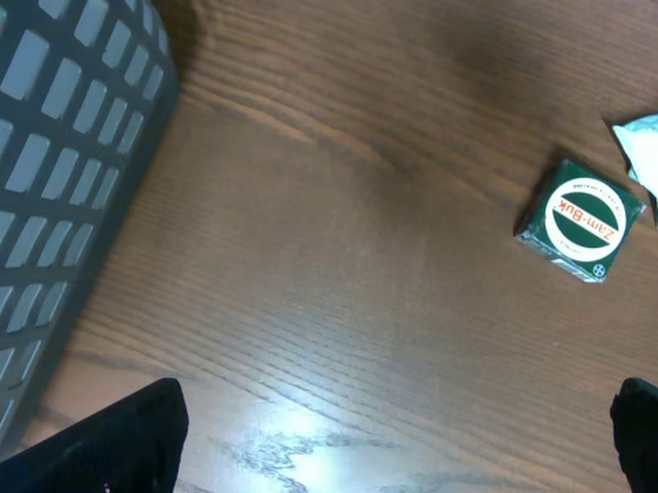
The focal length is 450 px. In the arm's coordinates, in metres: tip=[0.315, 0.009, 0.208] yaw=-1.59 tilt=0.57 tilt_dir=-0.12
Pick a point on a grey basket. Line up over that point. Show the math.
Grey basket: pixel (67, 86)
Going straight down, the gripper lands at: (374, 329)
Gap right in the picture: about -0.140 m
Gap up in the picture: about 0.115 m
Picture right, in the arm's axes = (cos(yaw), sin(yaw)) = (cos(-1.59), sin(-1.59)) = (-0.019, -1.000)
Picture up, in the arm's axes = (-sin(yaw), cos(yaw)) = (1.000, -0.019)
Move = gap right * picture right + gap up * picture up = -0.140 * (-0.019, -1.000) + 0.115 * (1.000, -0.019) = (0.118, 0.138) m
Target = tip + move = (0.315, 0.009) + (0.118, 0.138) = (0.433, 0.147) m
Distance to move = sqrt(0.118^2 + 0.138^2) = 0.182 m
Already lined up (within 0.02 m)? 0.182 >= 0.02, so no
